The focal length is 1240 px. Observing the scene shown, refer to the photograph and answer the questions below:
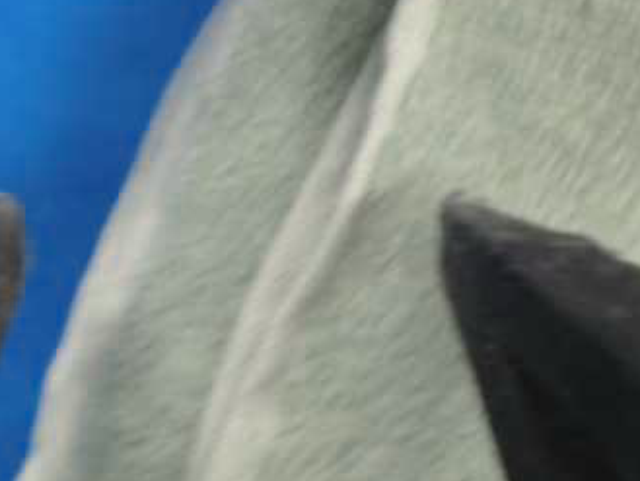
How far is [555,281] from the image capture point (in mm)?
127

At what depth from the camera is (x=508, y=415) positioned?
0.142m

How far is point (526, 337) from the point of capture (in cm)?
13.3

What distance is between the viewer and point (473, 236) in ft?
0.489

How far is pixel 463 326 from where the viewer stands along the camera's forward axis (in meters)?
0.157

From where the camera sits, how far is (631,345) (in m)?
0.108

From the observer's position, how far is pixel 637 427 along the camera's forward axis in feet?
0.343

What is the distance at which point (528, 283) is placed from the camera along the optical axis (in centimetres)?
13.0
